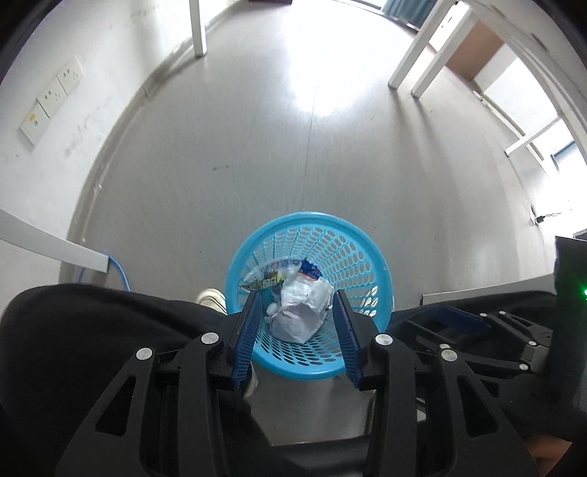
Query: Is point <181, 414> nearer to the point the photo was taken from than point <303, 58>?
Result: yes
Query: Is point <171, 106> nearer to the point the photo was taken from than point <103, 237>?
Result: no
Query: Checking: how far is point <164, 75> from my camera right now?
Result: 68.4 cm
